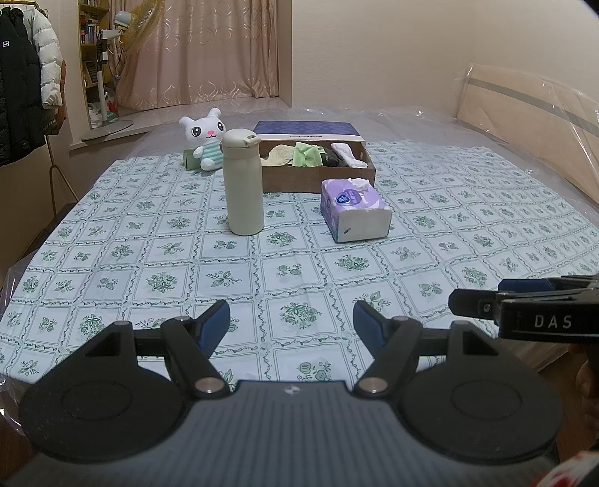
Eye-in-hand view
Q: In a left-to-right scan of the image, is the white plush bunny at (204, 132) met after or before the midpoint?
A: before
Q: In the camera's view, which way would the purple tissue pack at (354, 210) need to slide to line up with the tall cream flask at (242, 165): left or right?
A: left
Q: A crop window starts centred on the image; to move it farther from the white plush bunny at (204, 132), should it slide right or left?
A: right
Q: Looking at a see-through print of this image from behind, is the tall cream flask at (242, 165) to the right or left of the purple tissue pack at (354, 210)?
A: right
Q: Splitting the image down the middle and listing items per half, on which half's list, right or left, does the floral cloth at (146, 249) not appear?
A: right
